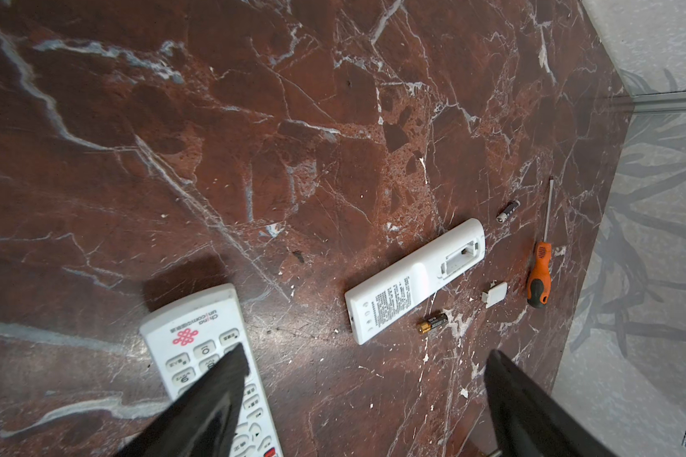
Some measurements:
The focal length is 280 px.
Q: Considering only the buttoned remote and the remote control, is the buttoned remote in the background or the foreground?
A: the foreground
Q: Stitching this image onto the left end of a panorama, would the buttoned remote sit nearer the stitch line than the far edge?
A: no
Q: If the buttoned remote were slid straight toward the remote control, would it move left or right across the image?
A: right
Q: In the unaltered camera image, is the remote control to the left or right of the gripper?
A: right
